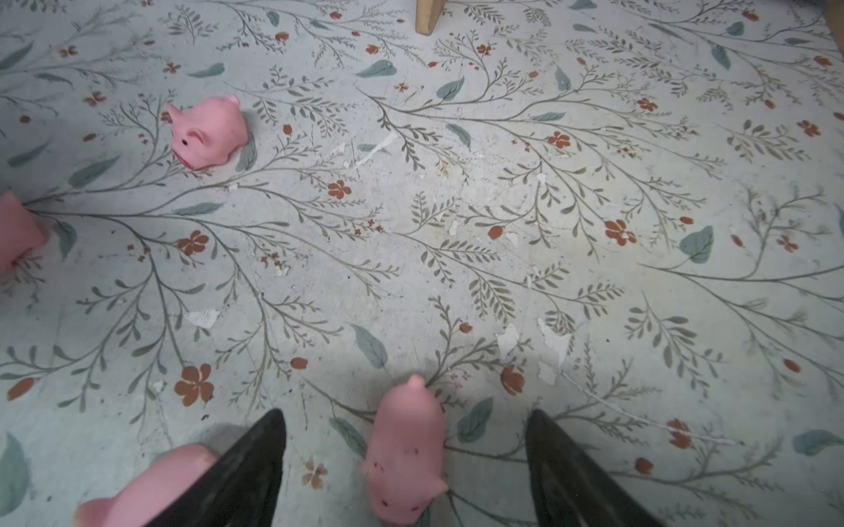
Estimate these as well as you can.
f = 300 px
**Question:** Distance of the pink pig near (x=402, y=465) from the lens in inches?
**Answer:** 4.4

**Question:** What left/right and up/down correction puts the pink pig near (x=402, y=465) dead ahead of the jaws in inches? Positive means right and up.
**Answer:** +0.0, -1.1

